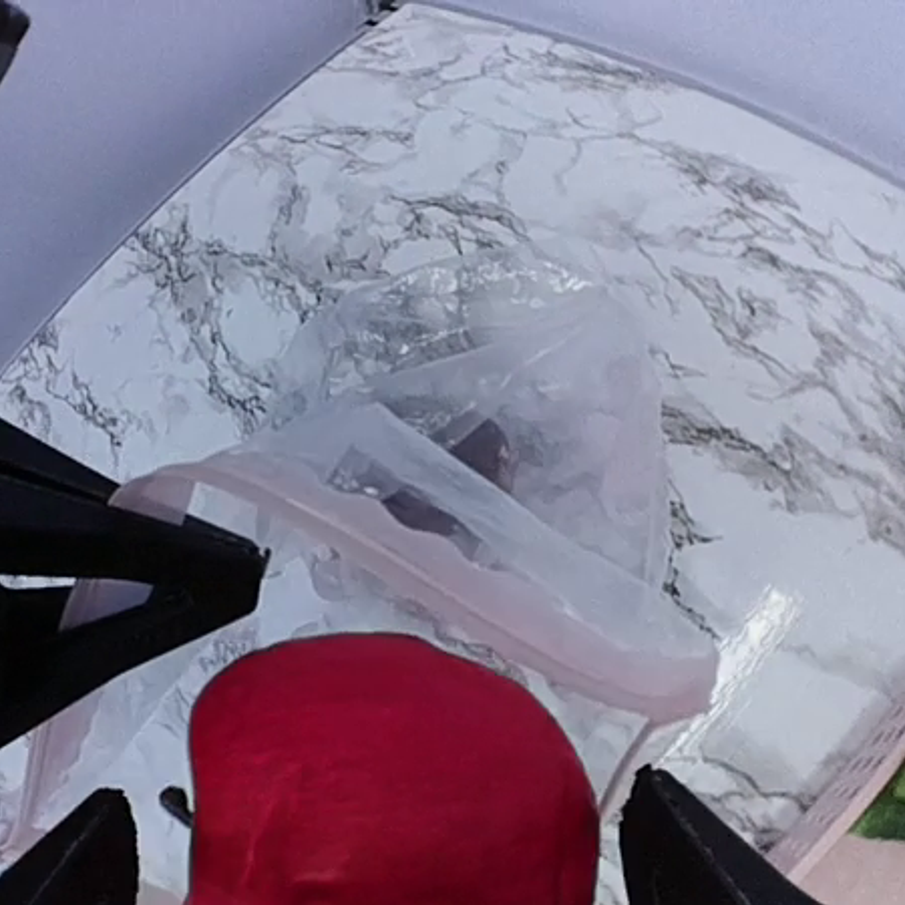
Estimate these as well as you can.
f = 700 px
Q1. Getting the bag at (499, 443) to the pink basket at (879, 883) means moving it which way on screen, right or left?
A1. Right.

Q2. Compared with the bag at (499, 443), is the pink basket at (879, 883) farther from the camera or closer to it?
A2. Closer.

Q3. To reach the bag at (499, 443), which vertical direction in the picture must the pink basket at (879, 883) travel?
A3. Up.

